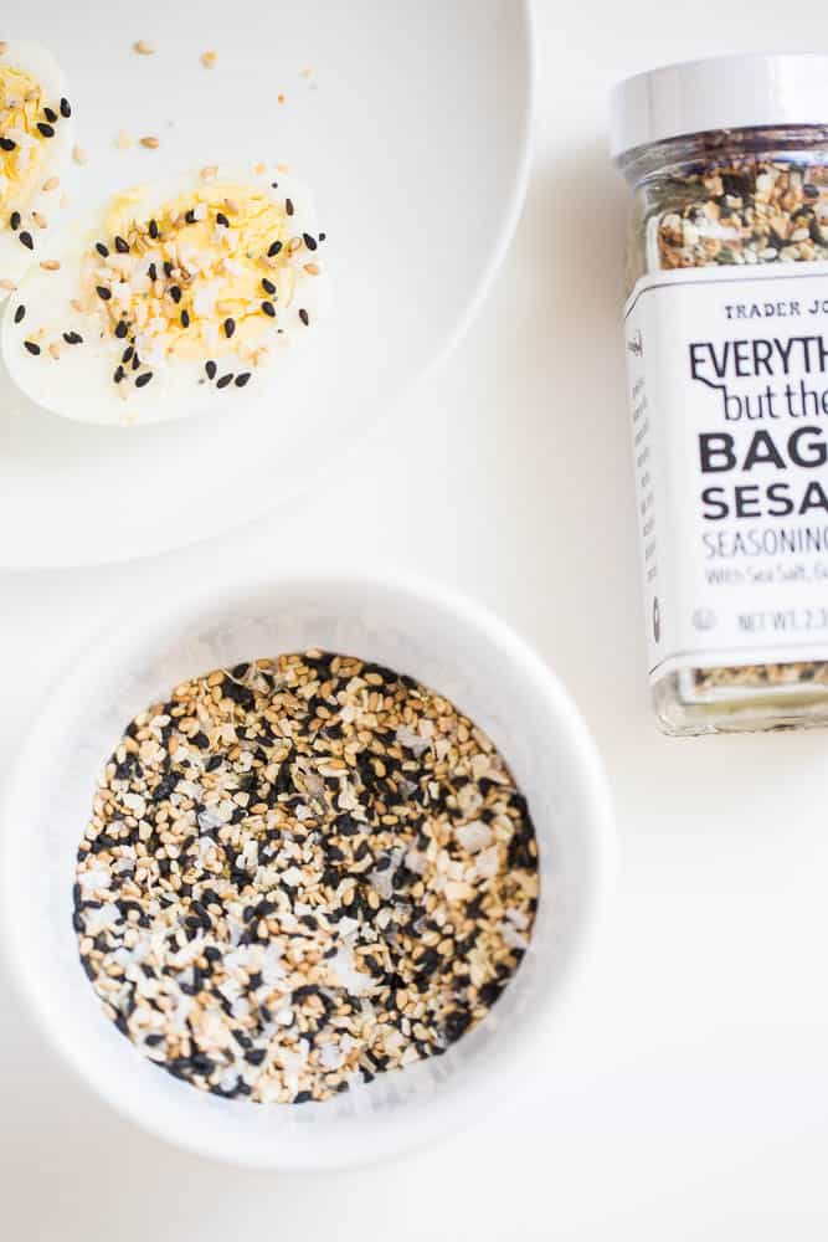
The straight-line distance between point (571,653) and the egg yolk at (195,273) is 85 mm.
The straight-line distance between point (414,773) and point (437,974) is 31 mm.
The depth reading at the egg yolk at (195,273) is 334 mm.
